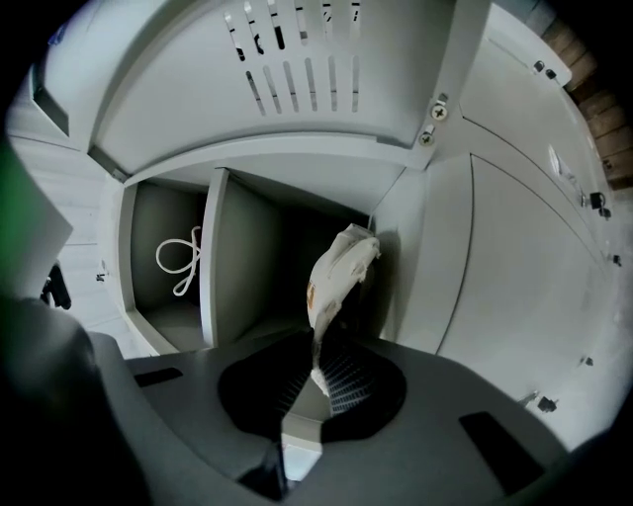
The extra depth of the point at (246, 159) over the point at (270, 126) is 54 millimetres.
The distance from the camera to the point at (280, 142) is 71 millimetres.
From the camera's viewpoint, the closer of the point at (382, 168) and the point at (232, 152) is the point at (232, 152).
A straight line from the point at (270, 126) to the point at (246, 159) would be 70 millimetres long.
